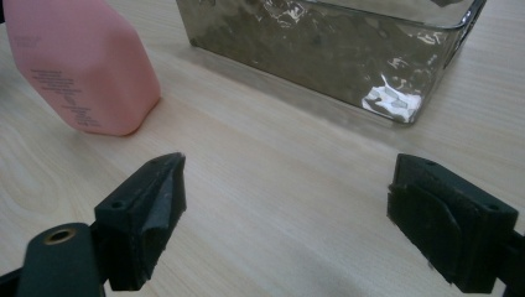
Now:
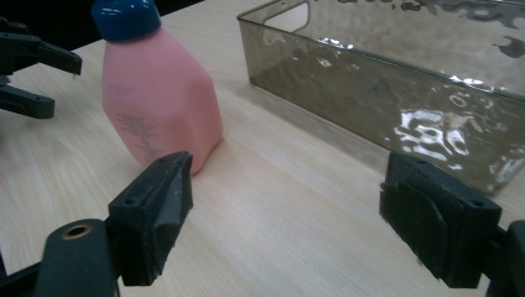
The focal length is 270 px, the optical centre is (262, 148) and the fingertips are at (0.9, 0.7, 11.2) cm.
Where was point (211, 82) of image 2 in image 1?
[136, 34]
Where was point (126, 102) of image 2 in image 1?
[37, 54]
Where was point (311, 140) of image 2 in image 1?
[249, 92]
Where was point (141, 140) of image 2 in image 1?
[65, 99]
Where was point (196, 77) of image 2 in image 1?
[114, 26]
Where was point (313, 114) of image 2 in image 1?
[252, 68]
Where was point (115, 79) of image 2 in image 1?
[20, 30]
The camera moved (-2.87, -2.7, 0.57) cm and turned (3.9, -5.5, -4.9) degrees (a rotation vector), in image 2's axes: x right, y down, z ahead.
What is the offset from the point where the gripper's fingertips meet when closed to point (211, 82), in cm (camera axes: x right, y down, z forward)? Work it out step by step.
Match in image 1: (136, 34)
Lens distortion: small
Corrected for the turn = (136, 34) rotated by (-3.9, 5.5, 4.9) degrees = (178, 50)
Shift in x = 178 − 211 = -33 px
Pixels from centre = 178 − 262 = -84 px
Depth = (focal length × move right − pixels from centre × move ahead) / shift = (270 × (-2.87) − (-84) × 0.57) / (-33) = (-774.9 − (-47.88)) / (-33) = -727.02 / (-33) = 22.0 cm
Right of the camera = (x − centre x) × depth / focal length = (211 − 262) × 22.0 / 270 = -4.2 cm
Down from the camera = (y − centre y) × depth / focal length = (82 − 148) × 22.0 / 270 = -5.4 cm
Offset = (right, down, depth) − fingertips = (-4.2, -5.4, 22.0) − (0.9, 0.7, 11.2) = (-5.1, -6.1, 10.8) cm
Between the fingers? no
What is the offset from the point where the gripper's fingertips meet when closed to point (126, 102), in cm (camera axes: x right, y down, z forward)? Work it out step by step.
Match in image 1: (37, 54)
Lens distortion: small
Corrected for the turn = (37, 54) rotated by (-3.9, 5.5, 4.9) degrees = (89, 64)
Shift in y = 64 − 102 = -38 px
Pixels from centre = 64 − 148 = -84 px
Depth = (focal length × move down − pixels from centre × move ahead) / shift = (270 × (-2.7) − (-84) × 0.57) / (-38) = (-729 − (-47.88)) / (-38) = -681.12 / (-38) = 17.9 cm
Right of the camera = (x − centre x) × depth / focal length = (126 − 262) × 17.9 / 270 = -9.0 cm
Down from the camera = (y − centre y) × depth / focal length = (102 − 148) × 17.9 / 270 = -3.0 cm
Offset = (right, down, depth) − fingertips = (-9.0, -3.0, 17.9) − (0.9, 0.7, 11.2) = (-9.9, -3.7, 6.7) cm
Between the fingers? no
